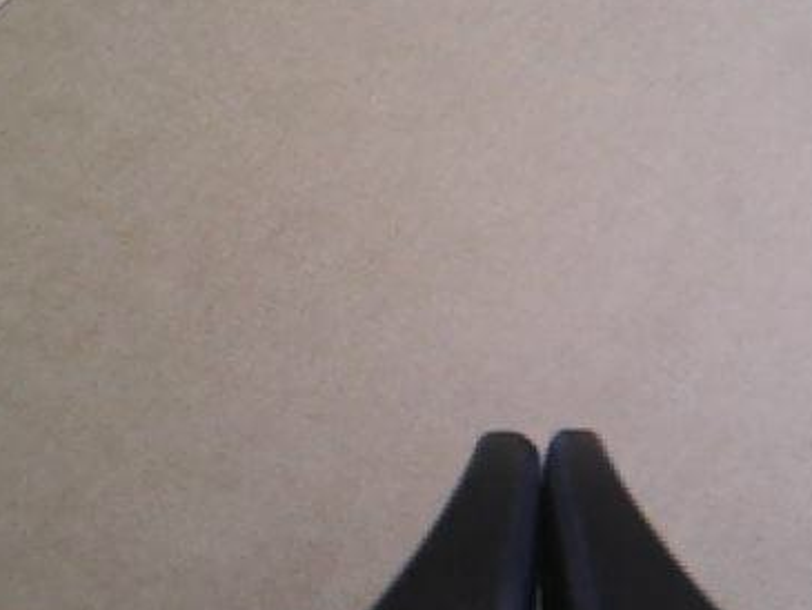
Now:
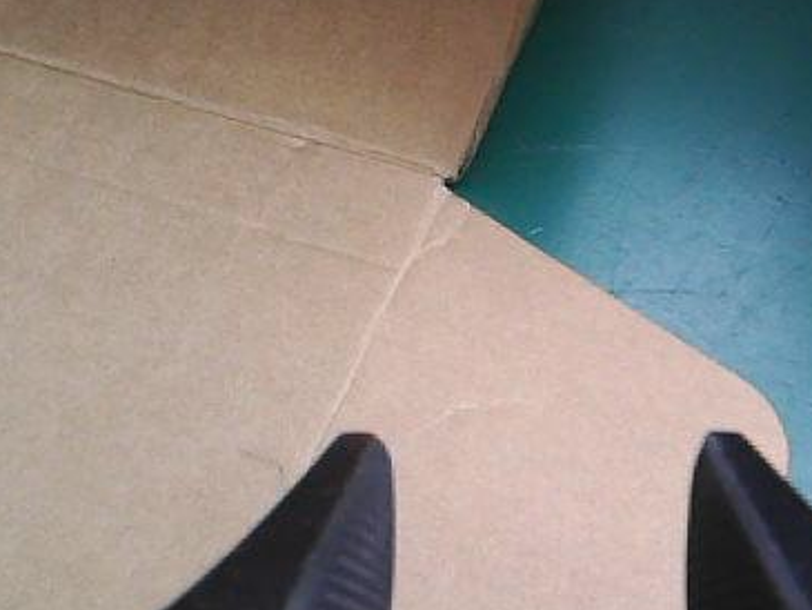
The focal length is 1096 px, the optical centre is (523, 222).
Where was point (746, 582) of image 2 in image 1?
on the gripper
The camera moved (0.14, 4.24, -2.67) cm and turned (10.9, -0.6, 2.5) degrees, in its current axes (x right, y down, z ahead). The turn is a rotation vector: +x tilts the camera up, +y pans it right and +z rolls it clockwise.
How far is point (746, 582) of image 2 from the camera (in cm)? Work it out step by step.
In image 1: it moves with the camera, so can't triangulate
Depth by eye ≈ 9.4 cm
